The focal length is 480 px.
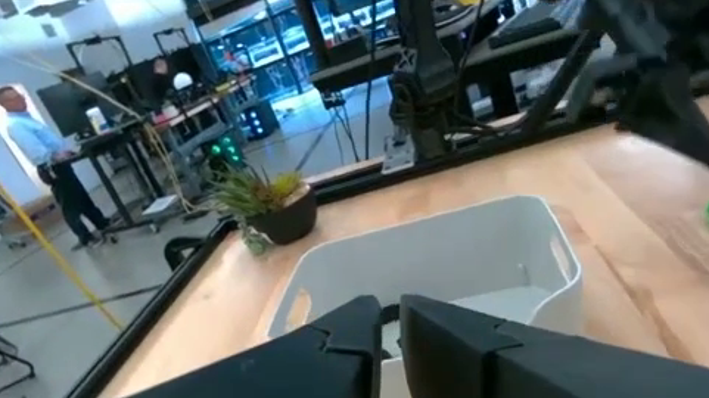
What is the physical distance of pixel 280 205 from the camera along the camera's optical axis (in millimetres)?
641

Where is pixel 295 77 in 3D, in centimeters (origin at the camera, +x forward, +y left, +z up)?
(483.5, 59.3, 120.7)

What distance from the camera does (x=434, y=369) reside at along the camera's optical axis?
7.7 centimetres

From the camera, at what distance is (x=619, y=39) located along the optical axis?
15.75 inches

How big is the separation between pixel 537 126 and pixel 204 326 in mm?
521

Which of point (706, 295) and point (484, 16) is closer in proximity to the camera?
point (706, 295)

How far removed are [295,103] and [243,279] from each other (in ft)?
14.19

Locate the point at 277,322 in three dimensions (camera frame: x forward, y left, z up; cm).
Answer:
(32.9, 5.4, -8.7)

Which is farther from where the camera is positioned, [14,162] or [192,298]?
[14,162]

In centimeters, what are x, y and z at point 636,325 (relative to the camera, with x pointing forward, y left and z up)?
(31.7, -18.7, -8.4)

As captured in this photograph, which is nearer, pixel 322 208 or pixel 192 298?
pixel 192 298

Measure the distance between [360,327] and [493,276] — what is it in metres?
0.33

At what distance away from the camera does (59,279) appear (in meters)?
3.97

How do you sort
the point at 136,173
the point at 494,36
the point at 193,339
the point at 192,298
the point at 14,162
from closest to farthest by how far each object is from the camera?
1. the point at 193,339
2. the point at 192,298
3. the point at 494,36
4. the point at 136,173
5. the point at 14,162

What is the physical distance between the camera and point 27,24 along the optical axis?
4.62m

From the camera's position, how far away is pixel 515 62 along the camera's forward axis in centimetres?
112.3

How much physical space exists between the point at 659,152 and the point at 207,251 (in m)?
0.61

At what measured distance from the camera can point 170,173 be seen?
14.742 ft

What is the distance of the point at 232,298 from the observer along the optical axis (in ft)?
1.86

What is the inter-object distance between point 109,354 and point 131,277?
3.24 meters

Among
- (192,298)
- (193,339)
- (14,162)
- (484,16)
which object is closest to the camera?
(193,339)

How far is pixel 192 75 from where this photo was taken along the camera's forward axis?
476.5 centimetres

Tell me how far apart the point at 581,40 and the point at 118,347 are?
69.3cm
